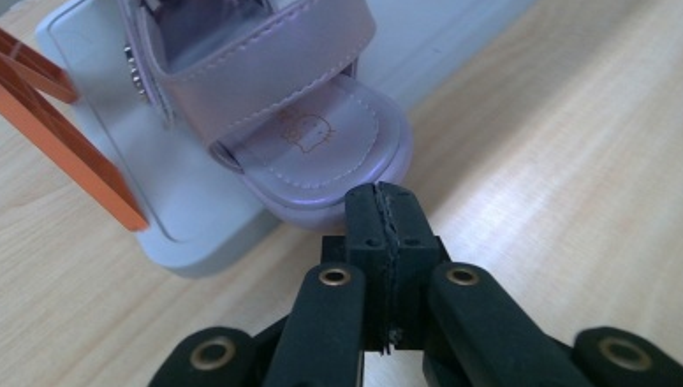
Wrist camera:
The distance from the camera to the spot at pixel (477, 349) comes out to five centimetres.
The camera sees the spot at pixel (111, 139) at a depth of eighteen centimetres.
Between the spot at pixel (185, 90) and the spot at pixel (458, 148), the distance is nine centimetres.
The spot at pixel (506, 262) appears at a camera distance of twelve centimetres.
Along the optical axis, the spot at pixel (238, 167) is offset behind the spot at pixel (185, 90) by two centimetres.
